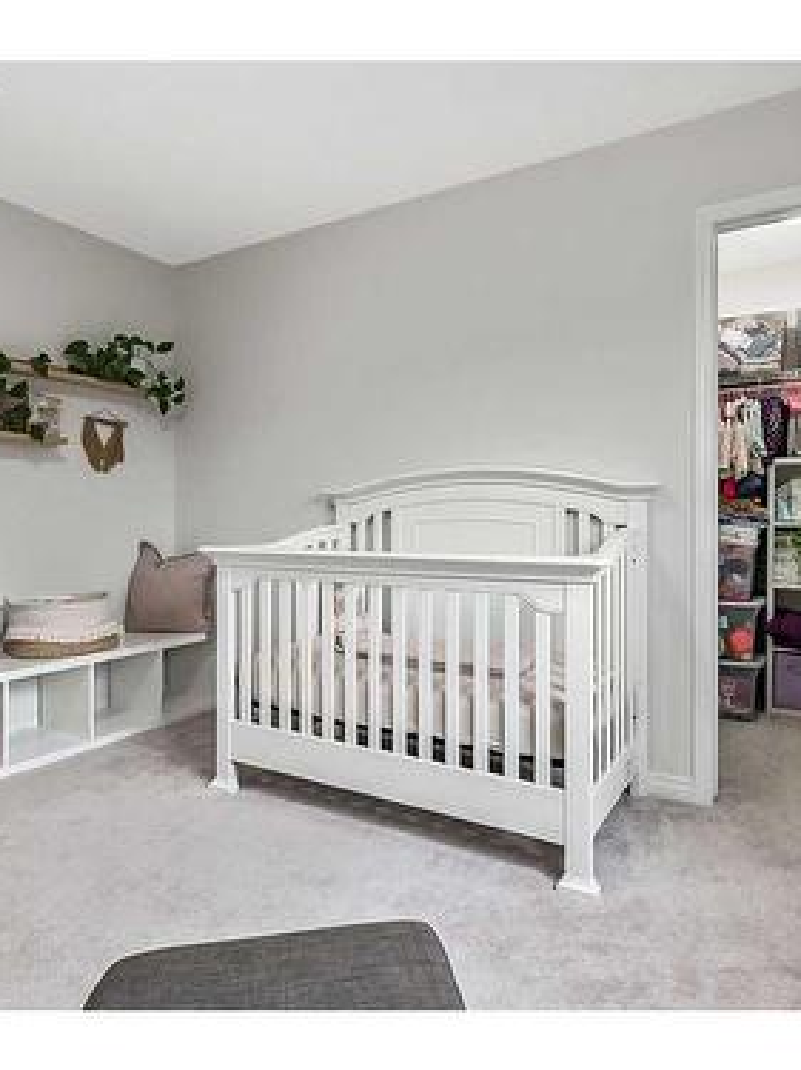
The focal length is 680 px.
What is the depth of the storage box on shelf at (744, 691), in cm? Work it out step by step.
Opposite edges: (741, 661), (741, 720)
True span ≈ 27.8 cm
Span in pixels = 720 − 661 = 59 px
Distance from the camera = focal length × true span ÷ span in pixels = 680 × 27.8 ÷ 59 = 320.4 cm
